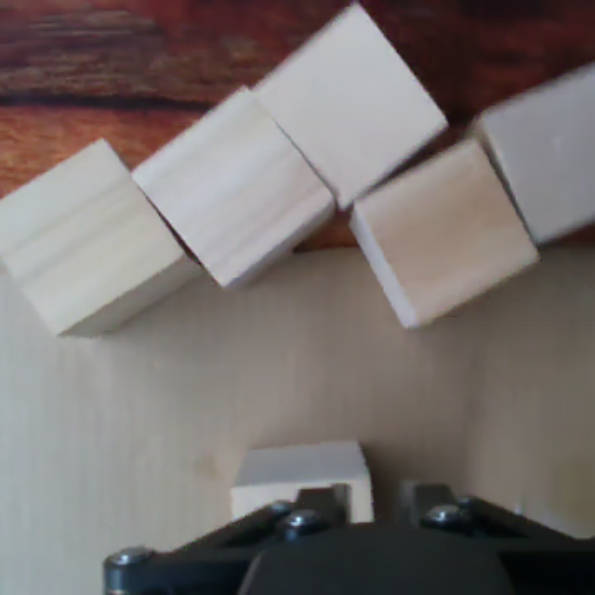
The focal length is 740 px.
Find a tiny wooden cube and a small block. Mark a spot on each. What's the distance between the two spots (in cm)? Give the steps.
Tiny wooden cube: at (76, 232), depth ≈ 30.2 cm
Small block: at (443, 240), depth ≈ 31.9 cm
Offset across the image ≈ 14.9 cm
Depth offset = 31.9 − 30.2 = 1.7 cm
Straight-line distance = √(offset across the image² + depth offset²) = √(14.9² + 1.7²) = 15.0 cm
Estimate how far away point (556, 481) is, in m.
0.392
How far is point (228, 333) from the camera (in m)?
0.369
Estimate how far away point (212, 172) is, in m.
0.308
